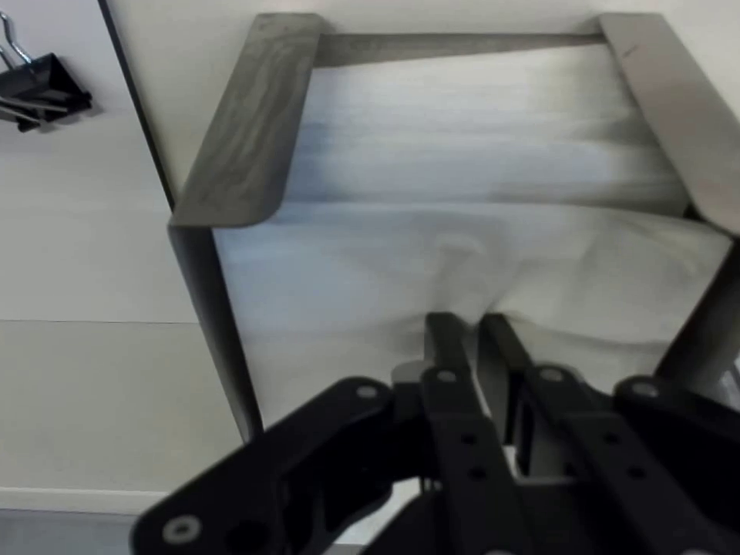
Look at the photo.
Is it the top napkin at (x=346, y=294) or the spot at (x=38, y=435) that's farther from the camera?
The spot at (x=38, y=435)
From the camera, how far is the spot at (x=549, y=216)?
13.6 cm
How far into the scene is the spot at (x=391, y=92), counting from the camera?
17.7 cm
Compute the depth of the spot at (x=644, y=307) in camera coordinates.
15.2 cm
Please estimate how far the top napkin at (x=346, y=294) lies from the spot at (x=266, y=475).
6.7 cm
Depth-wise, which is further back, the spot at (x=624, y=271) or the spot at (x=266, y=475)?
The spot at (x=624, y=271)
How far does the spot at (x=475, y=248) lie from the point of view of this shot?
14.4 cm
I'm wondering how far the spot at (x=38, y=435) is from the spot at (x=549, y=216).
26.0 cm
